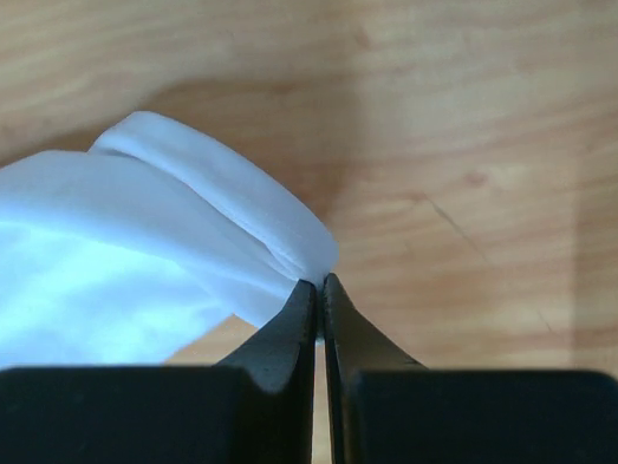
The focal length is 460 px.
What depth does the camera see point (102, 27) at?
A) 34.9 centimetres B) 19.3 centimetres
B
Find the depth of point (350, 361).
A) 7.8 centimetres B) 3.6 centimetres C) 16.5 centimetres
A
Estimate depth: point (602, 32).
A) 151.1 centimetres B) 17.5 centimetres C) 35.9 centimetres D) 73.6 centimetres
B
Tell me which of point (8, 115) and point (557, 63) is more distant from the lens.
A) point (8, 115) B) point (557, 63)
A
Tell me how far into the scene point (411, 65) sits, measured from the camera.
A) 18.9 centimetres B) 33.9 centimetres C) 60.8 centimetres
A
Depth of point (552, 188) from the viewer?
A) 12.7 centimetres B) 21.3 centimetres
B
